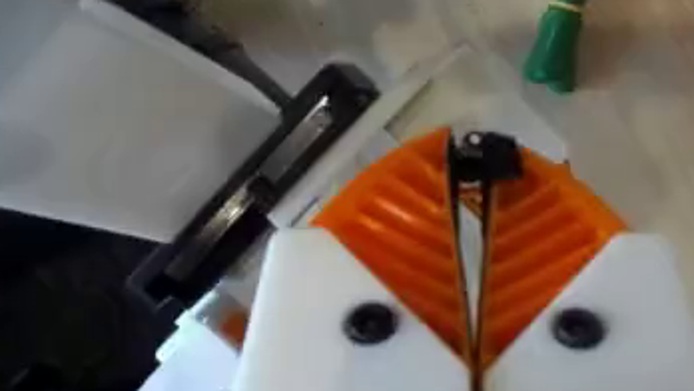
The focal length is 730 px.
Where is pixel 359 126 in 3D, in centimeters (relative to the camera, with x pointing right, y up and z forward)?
(0.5, 2.3, 24.7)

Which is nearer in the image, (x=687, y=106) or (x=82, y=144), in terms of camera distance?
(x=82, y=144)

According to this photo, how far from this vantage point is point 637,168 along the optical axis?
41.2cm

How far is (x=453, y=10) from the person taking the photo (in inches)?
16.66

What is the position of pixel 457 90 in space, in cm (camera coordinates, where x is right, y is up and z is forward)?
(3.9, 3.7, 25.7)

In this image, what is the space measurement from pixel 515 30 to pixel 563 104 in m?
0.052

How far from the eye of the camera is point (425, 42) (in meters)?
0.430

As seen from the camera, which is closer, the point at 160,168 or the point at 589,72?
the point at 160,168

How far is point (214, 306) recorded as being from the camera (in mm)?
284

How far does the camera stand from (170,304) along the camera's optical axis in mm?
262

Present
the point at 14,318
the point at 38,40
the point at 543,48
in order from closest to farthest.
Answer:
the point at 38,40, the point at 543,48, the point at 14,318

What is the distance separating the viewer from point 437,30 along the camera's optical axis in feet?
1.402

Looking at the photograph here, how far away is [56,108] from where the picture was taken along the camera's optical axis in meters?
0.187

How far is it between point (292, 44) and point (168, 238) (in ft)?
0.760

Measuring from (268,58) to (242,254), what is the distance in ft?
0.725

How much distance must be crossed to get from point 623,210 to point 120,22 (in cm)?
32.4

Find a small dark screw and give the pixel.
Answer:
(481, 160)

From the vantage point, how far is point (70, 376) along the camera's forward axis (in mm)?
1427
